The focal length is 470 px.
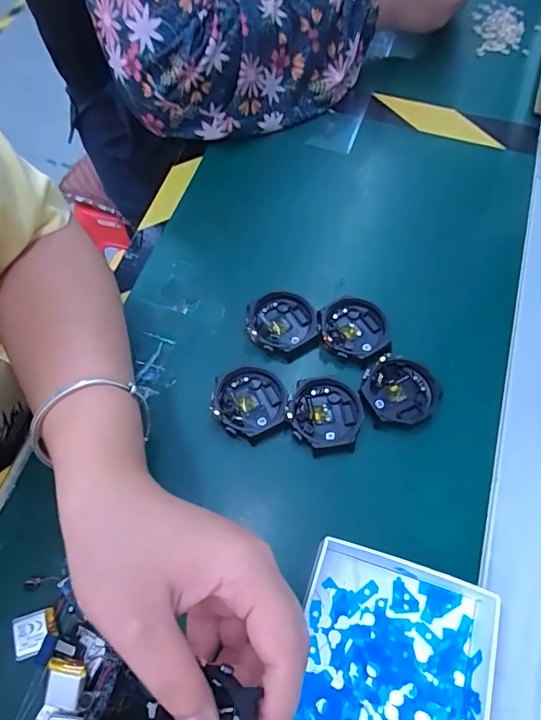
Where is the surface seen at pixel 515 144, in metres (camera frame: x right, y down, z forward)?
(0.226, -0.197, 0.465)

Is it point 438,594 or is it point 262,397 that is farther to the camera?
point 262,397

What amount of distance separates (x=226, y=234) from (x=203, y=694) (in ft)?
1.13

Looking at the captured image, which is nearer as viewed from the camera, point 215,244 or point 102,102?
point 215,244

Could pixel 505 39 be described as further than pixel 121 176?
No

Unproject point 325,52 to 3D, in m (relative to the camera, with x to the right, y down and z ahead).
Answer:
(0.048, -0.274, 0.453)

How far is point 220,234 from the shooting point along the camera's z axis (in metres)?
0.42

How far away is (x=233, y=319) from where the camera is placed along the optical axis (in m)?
0.36

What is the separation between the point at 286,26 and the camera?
426 mm

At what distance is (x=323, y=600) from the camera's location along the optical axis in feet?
0.85

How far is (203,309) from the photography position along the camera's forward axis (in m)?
0.36

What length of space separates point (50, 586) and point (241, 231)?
0.31 m

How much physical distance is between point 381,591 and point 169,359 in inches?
8.14

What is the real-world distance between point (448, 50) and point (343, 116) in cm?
15.1

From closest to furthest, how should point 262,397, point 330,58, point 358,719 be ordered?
point 358,719 → point 262,397 → point 330,58

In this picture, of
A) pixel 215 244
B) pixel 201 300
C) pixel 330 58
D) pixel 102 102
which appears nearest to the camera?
pixel 201 300

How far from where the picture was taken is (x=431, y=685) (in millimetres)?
238

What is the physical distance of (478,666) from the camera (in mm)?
235

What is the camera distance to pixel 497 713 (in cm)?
23.9

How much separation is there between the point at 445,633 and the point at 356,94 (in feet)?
1.57

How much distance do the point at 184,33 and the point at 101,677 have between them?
446mm

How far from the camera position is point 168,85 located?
40.0 centimetres

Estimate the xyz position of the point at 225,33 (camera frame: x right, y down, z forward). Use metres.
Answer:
(-0.037, -0.256, 0.399)
